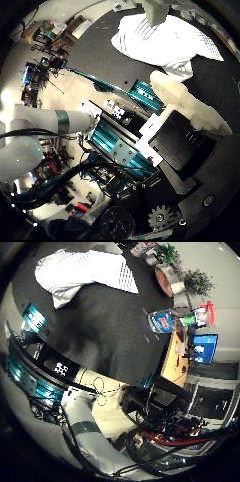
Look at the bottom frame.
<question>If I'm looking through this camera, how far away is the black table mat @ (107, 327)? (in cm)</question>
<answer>21.5 cm.</answer>
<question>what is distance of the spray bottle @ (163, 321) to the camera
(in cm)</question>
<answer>23.6 cm.</answer>
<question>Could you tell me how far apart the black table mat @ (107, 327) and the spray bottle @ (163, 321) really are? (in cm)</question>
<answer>22.2 cm.</answer>
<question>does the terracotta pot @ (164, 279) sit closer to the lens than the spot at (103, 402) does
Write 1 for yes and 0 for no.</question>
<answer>1</answer>
